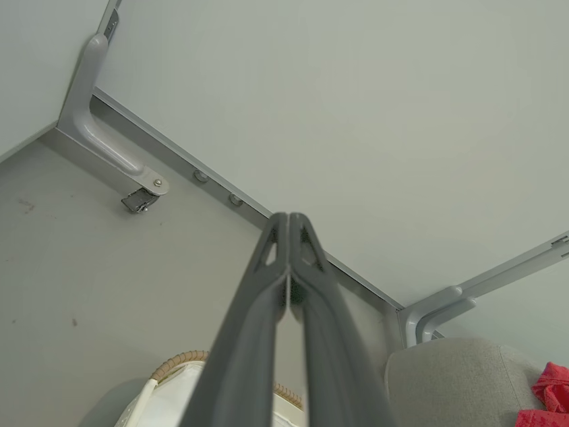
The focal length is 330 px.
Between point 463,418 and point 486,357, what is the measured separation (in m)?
0.113

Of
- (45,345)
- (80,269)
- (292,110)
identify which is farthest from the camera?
(292,110)

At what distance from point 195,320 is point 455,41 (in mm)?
637

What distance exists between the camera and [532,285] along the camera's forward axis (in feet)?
2.704

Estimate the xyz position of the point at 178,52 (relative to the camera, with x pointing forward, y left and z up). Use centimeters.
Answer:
(56.2, 18.5, 28.5)

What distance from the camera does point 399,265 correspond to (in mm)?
834

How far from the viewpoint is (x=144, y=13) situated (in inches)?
20.76

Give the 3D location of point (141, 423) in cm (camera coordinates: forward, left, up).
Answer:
(38.0, 16.8, -24.9)

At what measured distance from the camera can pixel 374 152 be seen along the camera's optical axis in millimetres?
643

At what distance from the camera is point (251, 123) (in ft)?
2.081

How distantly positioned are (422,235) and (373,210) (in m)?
0.138

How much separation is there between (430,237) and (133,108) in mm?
707

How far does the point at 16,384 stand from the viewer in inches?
15.17

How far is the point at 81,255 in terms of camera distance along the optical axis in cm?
51.9

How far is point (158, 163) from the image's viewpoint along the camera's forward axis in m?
0.738

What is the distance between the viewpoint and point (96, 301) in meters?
0.500

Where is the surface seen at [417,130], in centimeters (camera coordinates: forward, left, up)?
(60.7, -24.7, 15.4)

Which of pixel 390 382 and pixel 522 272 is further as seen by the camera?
pixel 522 272

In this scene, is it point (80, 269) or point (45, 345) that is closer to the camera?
point (45, 345)

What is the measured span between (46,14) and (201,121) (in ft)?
1.089

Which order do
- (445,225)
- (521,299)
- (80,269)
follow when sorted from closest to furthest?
(80,269), (445,225), (521,299)

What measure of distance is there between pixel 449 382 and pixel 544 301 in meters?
0.503

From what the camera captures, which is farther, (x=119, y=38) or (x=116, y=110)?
(x=116, y=110)
